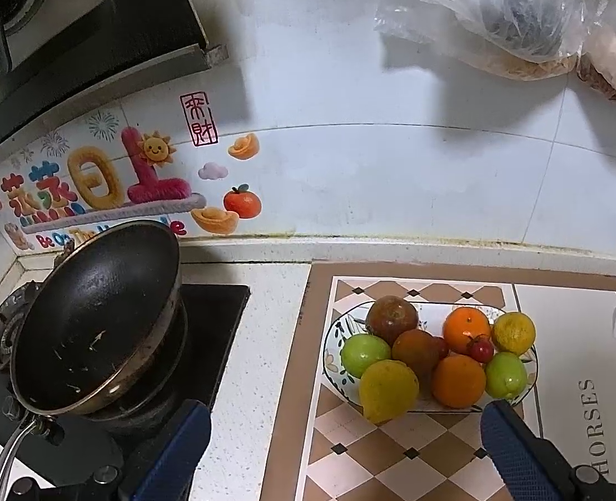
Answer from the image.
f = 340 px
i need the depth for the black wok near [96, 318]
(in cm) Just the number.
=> 46.2
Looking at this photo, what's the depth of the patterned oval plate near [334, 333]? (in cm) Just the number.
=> 43.1
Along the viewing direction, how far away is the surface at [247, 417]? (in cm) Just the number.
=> 38.5
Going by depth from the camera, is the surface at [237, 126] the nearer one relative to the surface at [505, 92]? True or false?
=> false
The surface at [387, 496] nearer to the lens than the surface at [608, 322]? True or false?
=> true
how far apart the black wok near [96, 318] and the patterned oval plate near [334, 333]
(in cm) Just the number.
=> 37.7
